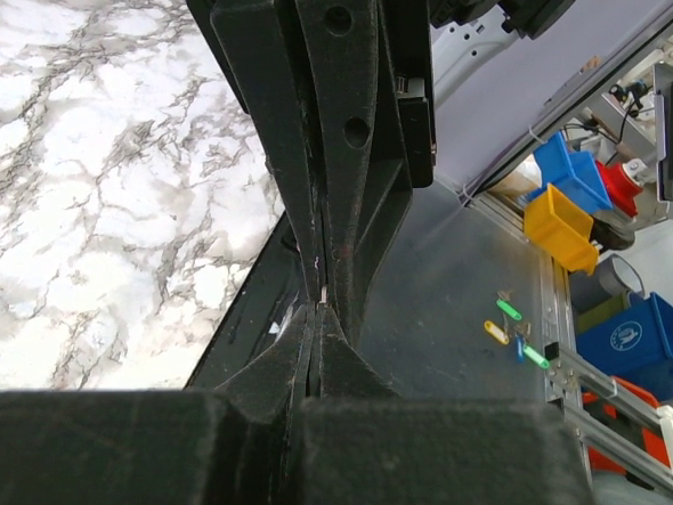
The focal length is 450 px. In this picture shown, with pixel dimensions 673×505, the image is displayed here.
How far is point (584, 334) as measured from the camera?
7.545 feet

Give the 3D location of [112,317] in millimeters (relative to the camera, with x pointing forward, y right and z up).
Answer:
(430, -218, -63)

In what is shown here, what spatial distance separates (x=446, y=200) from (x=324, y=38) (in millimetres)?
776

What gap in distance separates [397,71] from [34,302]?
394mm

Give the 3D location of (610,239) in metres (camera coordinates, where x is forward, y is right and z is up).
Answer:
(1.625, 1.005, 0.046)

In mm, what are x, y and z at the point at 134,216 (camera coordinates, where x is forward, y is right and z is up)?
(500, -227, 41)

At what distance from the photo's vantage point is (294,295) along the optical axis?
1.832ft

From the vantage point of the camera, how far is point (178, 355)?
0.443 m

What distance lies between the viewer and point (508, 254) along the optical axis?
0.882m

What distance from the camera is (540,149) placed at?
1.072m

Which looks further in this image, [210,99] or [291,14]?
[210,99]

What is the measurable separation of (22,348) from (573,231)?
36.79 inches

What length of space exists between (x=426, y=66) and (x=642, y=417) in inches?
35.08

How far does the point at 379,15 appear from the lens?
12.8 cm

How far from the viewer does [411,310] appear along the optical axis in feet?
2.147

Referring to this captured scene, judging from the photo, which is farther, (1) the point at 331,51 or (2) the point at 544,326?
(2) the point at 544,326

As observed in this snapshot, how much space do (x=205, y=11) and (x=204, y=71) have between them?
619mm

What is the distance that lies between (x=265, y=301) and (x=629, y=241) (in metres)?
1.607

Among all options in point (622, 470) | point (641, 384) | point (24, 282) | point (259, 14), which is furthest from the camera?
point (641, 384)

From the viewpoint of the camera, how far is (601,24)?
67.1 cm

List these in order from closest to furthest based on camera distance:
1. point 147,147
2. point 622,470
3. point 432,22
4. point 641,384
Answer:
point 432,22 < point 147,147 < point 622,470 < point 641,384

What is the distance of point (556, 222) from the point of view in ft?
2.999
